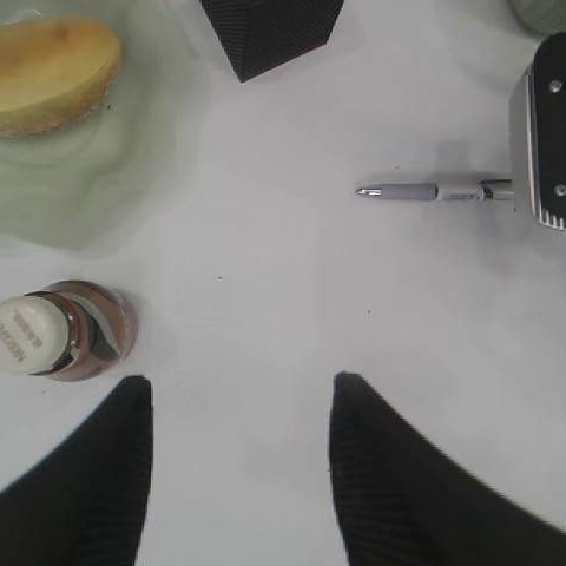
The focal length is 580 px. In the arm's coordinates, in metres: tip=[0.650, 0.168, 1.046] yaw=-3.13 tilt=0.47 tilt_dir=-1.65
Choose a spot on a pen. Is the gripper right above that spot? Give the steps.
Pen: at (432, 191)
Where the gripper would land: (217, 350)
Offset right in the image ≈ 0.149 m
Offset up in the image ≈ 0.112 m
Image right, in the arm's axes = (cos(yaw), sin(yaw)) = (cos(-3.13), sin(-3.13)) = (-1.000, -0.012)
Image up, in the arm's axes = (-sin(yaw), cos(yaw)) = (0.012, -1.000)
Move = offset right × image right + offset up × image up = 0.149 × (-1.000, -0.012) + 0.112 × (0.012, -1.000) = (-0.148, -0.114) m
Goal = tip + move = (0.650, 0.168) + (-0.148, -0.114) = (0.502, 0.054) m
Length of the move = √((-0.148)² + (-0.114)²) = 0.187 m
Lined up (within 0.02 m)? 0.187 ≥ 0.02, so no
